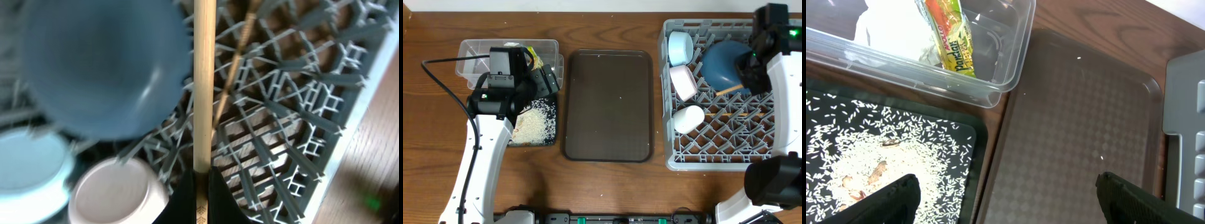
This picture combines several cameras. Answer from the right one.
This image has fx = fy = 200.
**how far to strafe and how far to raise or lower to aim at the crumpled white tissue at (887, 28)
Use cm. Tell me briefly.**
You'd go 16.0 centimetres to the left and 5.5 centimetres up.

**Tell me the distance from the viewpoint to the crumpled white tissue at (887, 28). Use cm. Tell me briefly.**
It's 26.9 centimetres away.

